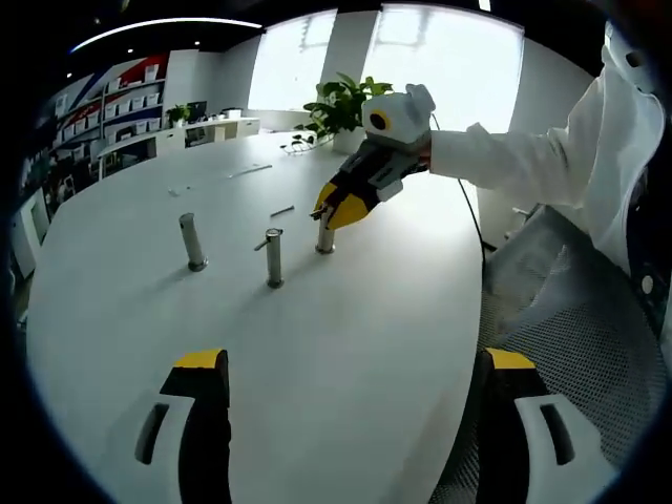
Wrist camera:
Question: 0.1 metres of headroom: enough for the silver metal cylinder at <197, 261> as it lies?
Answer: Yes

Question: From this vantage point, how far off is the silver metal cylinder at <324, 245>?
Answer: 0.278 metres

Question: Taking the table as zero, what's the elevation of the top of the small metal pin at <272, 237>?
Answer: 0.063 metres

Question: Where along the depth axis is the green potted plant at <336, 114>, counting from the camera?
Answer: 0.736 metres

